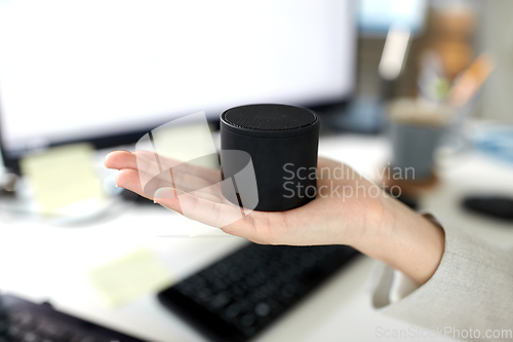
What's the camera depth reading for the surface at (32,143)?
58.5 cm
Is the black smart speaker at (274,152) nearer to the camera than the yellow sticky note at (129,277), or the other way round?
the black smart speaker
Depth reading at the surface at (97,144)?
62.7 cm
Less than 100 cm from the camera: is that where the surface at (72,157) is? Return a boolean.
true
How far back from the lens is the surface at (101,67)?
60.8 cm
